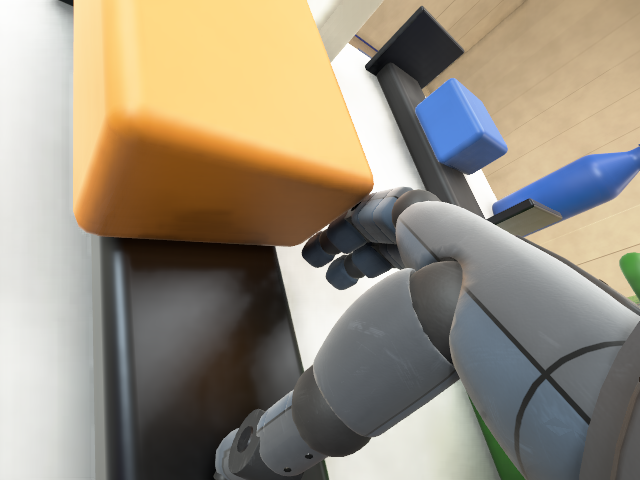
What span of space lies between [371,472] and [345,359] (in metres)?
0.152

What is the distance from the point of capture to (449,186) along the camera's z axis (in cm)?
39.5

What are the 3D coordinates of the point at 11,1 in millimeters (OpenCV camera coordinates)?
(-157, -122, 169)

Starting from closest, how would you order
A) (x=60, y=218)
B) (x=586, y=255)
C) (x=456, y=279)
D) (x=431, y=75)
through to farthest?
1. (x=456, y=279)
2. (x=60, y=218)
3. (x=431, y=75)
4. (x=586, y=255)

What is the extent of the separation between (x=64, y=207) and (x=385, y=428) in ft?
0.503

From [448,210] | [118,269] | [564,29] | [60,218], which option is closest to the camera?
[448,210]

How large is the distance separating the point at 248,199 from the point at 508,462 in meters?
0.282

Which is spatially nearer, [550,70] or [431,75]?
[431,75]

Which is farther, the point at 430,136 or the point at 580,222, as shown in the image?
the point at 580,222

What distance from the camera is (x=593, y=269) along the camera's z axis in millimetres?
2974

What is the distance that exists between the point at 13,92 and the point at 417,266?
0.191 m

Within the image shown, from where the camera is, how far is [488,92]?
373.1cm

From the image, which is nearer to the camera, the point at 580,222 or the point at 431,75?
the point at 431,75

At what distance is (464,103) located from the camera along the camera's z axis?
38.0cm

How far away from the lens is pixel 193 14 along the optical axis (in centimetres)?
10.6

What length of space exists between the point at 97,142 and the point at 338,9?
301 millimetres

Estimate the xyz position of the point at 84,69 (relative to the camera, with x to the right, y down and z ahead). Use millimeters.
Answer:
(-77, -56, 109)

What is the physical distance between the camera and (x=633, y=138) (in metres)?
2.832

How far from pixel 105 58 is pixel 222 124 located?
32 millimetres

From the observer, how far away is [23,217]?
13.2cm

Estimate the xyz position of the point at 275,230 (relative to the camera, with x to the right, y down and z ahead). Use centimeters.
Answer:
(-2.0, -0.4, 14.6)

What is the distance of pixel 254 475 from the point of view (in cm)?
9.1

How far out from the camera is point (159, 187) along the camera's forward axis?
9.7cm
